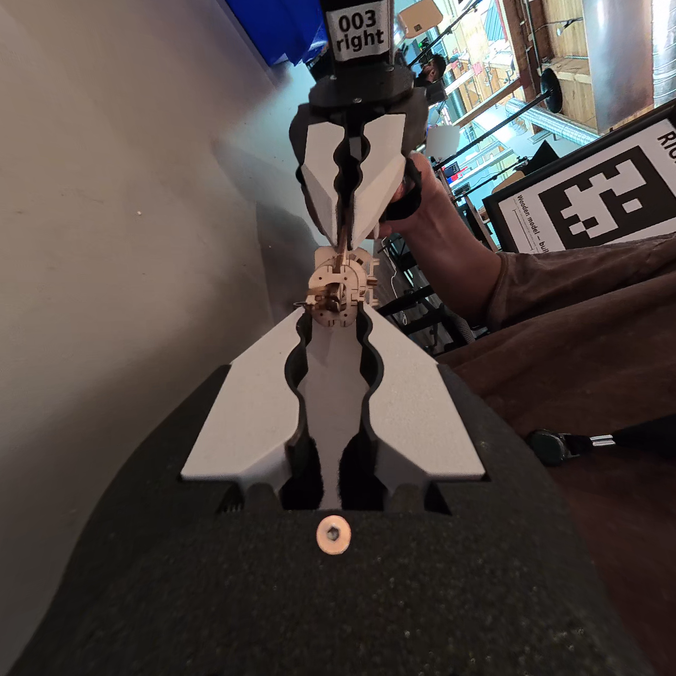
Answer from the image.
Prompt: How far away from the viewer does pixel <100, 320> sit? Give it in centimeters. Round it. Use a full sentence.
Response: Pixel <100, 320> has a depth from the camera of 11 centimeters.

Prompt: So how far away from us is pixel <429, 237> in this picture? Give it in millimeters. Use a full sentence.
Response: Seen from the camera, pixel <429, 237> lies at a depth of 336 millimeters.

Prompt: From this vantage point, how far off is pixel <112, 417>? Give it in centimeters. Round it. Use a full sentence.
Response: The depth of pixel <112, 417> is 10 centimeters.

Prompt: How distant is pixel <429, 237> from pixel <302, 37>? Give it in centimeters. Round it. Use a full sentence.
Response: The actual distance between pixel <302, 37> and pixel <429, 237> is close to 27 centimeters.

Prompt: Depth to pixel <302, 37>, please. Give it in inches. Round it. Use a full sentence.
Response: Looking through the camera, pixel <302, 37> is about 13 inches away.

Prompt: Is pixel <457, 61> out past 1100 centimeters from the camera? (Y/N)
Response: N.

